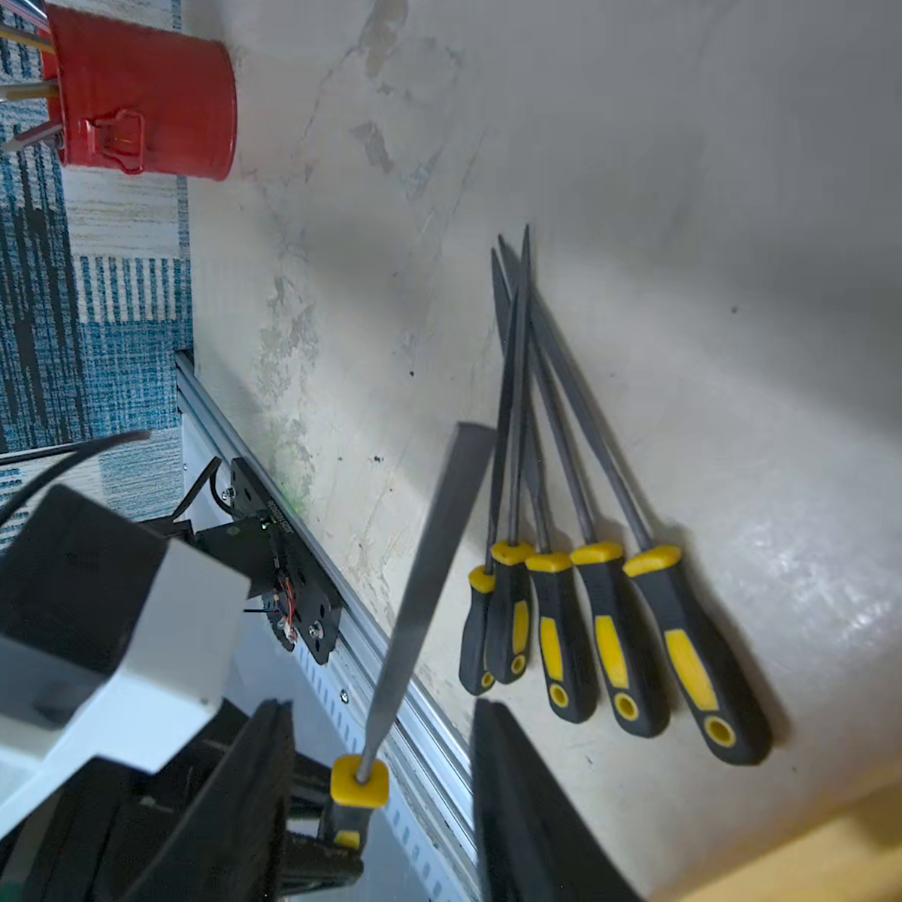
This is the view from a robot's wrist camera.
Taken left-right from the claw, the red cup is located 168 millimeters left.
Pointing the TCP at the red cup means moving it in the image up.
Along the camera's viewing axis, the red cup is 354 millimeters out.
